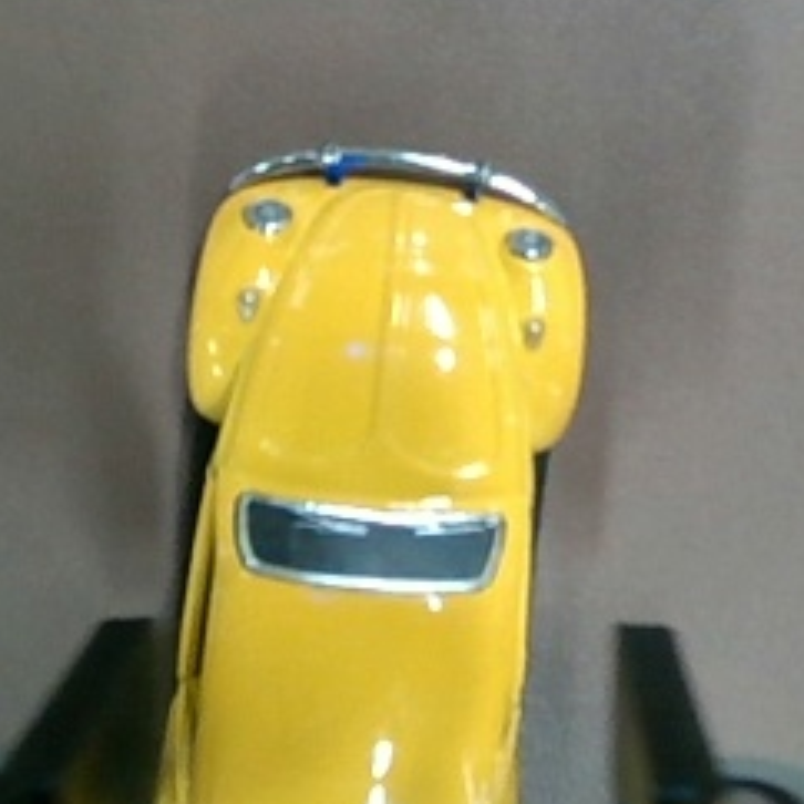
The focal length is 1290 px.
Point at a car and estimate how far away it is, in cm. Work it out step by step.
Location: (387, 347)
Endpoints: (192, 564), (530, 588)
Span in pixels = sqrt((530 - 192)^2 + (588 - 564)^2) = 339 px
Real span: about 3.8 cm
Depth = focal length * real span / span in pixels = 1290 * 3.8 / 339 = 14.5 cm
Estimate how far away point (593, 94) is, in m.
0.17
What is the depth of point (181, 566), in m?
0.17
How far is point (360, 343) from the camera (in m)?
0.14
